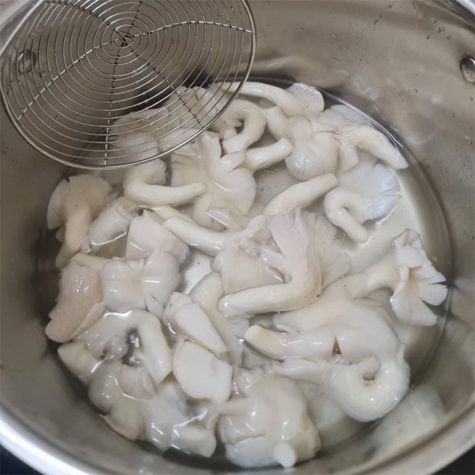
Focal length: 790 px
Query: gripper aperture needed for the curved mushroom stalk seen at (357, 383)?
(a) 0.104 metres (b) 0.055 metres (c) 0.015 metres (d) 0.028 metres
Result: d
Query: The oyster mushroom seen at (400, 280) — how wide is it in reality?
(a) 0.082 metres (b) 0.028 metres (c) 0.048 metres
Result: c
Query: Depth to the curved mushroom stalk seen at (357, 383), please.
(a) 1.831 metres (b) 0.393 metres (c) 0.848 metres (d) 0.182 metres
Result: b
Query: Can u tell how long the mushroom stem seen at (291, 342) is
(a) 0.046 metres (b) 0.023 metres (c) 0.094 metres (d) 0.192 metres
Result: a
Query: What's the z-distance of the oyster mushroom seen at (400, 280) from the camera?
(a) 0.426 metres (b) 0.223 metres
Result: a
